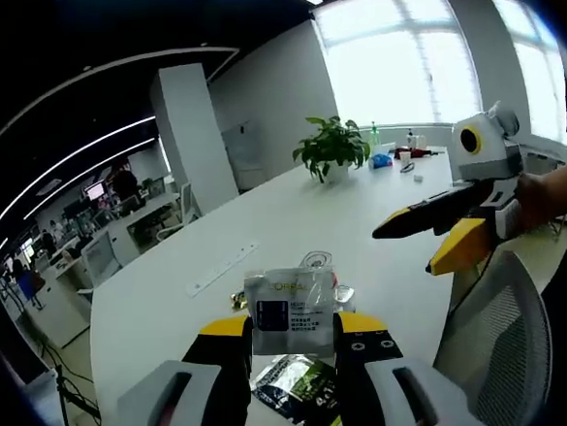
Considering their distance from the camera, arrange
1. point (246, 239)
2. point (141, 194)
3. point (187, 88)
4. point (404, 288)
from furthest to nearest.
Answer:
point (141, 194) → point (187, 88) → point (246, 239) → point (404, 288)

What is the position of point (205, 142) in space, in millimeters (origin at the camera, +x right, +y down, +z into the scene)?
(-1164, -1063, 2798)

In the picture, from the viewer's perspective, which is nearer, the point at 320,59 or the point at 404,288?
the point at 404,288

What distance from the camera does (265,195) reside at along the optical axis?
3.828ft

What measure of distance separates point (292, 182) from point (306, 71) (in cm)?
195.5

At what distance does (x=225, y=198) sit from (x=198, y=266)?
102.95 inches

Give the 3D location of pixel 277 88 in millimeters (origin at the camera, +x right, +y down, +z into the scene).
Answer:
(-100, -1822, 2622)

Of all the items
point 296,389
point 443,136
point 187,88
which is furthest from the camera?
point 187,88

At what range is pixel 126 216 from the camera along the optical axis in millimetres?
2275

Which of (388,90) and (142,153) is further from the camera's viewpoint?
(142,153)

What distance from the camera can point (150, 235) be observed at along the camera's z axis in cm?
330.3

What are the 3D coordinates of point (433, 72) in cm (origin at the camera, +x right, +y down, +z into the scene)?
(153.1, -148.9, 130.8)

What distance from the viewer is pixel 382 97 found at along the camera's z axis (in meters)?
1.870

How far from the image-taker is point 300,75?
2.311m

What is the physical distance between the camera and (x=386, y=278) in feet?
1.294

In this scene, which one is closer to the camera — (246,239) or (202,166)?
(246,239)

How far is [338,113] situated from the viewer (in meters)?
2.272

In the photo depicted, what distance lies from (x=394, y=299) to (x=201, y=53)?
3705 millimetres

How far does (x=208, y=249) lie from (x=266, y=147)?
2809 millimetres

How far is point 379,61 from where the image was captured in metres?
1.647

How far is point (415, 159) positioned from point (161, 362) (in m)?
1.575

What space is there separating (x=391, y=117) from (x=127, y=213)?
3.732 m

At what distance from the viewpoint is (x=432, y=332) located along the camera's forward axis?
236 mm
